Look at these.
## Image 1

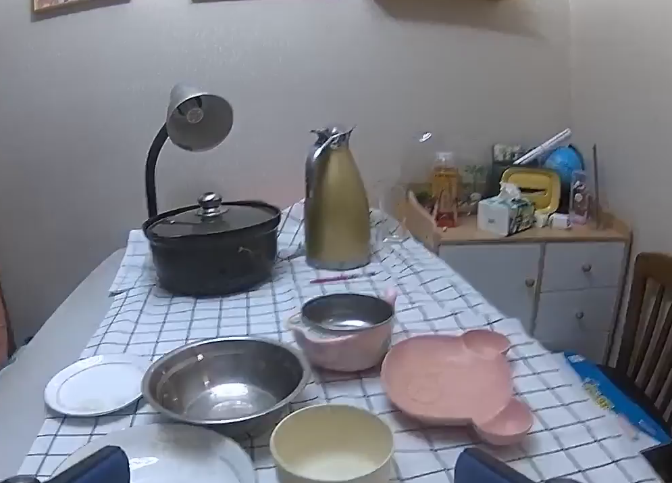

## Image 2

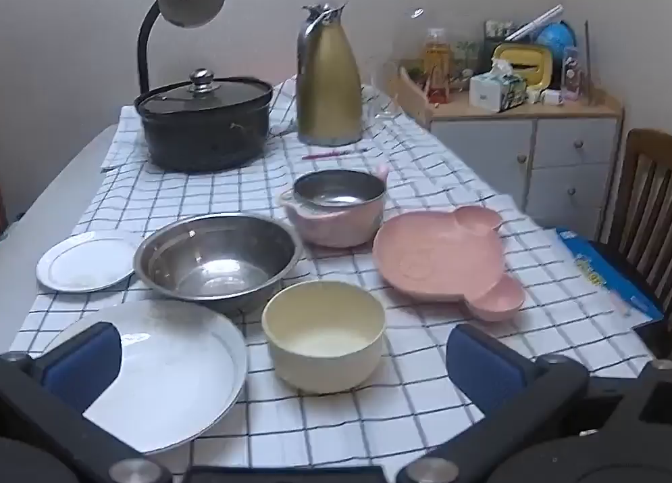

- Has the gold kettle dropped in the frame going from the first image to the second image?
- No
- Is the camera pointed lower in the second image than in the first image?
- Yes
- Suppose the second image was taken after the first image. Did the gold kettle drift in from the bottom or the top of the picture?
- The bottom
